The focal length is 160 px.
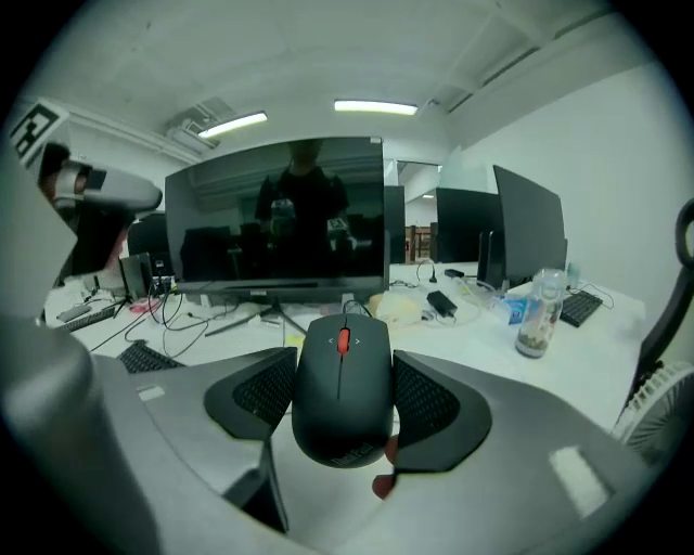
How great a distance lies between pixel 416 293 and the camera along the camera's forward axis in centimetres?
59.1

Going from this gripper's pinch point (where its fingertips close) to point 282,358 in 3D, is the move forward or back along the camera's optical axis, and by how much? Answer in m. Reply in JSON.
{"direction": "back", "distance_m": 0.031}

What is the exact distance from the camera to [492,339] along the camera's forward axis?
0.301 m

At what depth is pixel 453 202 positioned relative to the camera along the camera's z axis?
67.8 centimetres

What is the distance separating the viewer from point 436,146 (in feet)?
7.972

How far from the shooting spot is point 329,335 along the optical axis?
0.094 metres

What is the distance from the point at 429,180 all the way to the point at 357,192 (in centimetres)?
330.0

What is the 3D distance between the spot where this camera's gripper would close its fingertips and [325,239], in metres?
0.281

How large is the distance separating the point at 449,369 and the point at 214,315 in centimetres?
63.1

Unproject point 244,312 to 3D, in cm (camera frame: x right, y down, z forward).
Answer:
(-31.9, 12.3, 44.3)

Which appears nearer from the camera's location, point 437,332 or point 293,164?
point 293,164

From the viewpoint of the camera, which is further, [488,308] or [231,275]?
[488,308]

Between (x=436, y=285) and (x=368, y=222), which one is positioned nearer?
(x=368, y=222)

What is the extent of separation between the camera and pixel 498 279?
1.795 ft

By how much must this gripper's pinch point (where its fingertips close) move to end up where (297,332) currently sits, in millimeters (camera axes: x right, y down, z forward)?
(-120, 95, 274)

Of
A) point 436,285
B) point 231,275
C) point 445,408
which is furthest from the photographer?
point 436,285

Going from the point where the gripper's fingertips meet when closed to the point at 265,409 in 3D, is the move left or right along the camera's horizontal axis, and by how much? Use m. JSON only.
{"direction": "left", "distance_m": 0.031}

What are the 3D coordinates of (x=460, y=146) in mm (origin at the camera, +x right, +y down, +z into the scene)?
(2033, -2296, 2196)

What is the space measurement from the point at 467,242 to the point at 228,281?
0.987 meters

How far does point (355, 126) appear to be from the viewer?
2325 mm

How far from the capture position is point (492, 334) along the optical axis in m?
0.319

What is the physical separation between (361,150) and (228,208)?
0.335m

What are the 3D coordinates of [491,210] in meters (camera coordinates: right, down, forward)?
(0.760, -0.328, 0.675)

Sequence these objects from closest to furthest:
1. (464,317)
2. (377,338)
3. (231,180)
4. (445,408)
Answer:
(445,408) → (377,338) → (231,180) → (464,317)

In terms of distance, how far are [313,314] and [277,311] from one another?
11.2cm

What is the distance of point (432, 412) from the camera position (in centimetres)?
5.0

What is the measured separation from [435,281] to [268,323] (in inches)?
25.35
